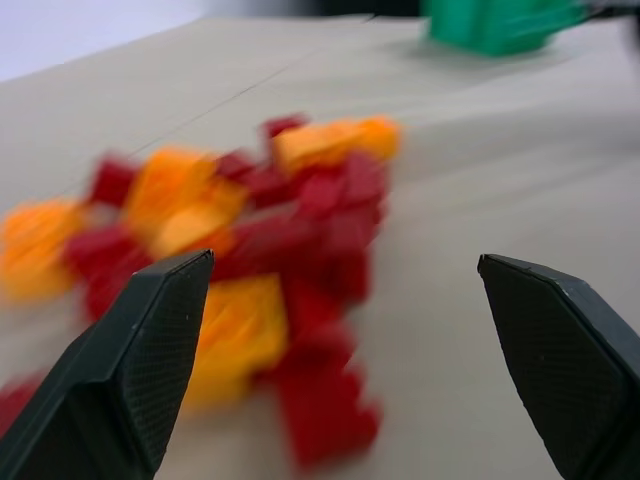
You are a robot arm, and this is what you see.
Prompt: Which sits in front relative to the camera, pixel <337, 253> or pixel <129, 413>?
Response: Pixel <129, 413>, I think.

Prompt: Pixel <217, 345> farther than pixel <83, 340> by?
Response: by 0.072 meters

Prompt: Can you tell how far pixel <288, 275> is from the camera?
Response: Approximately 0.163 meters.

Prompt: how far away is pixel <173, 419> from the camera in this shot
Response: Roughly 0.075 meters from the viewpoint.

